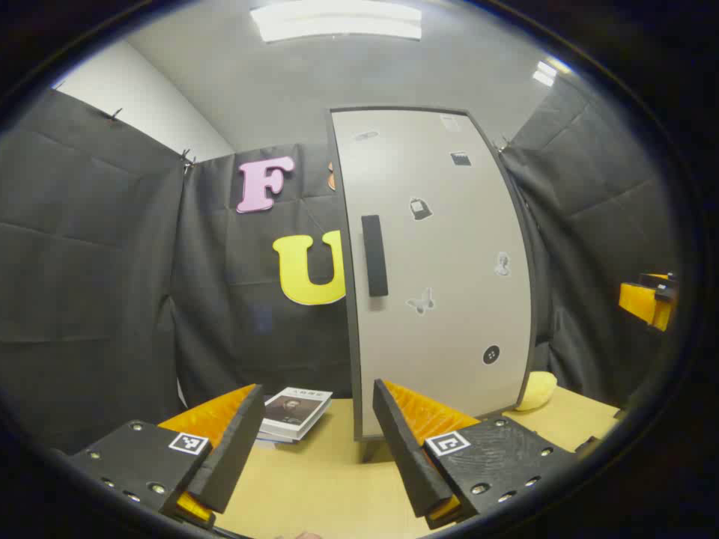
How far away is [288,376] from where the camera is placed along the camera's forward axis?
3.009 feet

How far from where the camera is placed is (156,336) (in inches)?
28.08

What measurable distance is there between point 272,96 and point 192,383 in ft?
9.366

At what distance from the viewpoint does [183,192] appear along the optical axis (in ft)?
3.175

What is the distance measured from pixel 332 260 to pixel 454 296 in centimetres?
68.7

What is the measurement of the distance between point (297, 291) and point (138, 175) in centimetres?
103.2

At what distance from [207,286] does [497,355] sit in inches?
43.05

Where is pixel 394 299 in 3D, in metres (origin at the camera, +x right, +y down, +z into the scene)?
(0.062, 0.059, 0.417)

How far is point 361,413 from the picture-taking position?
41.3cm

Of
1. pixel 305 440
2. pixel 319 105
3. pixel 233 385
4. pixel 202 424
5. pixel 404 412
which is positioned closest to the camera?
pixel 202 424

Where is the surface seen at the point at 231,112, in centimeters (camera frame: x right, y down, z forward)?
(-129.3, -200.5, 182.0)

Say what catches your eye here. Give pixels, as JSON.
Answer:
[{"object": "table", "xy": [320, 479]}]

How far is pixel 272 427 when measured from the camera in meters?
0.486

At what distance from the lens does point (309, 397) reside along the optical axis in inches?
27.03

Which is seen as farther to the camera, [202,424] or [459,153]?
[459,153]

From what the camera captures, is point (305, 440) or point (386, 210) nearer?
point (386, 210)

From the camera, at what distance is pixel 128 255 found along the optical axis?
0.639 metres

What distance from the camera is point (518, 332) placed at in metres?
0.384
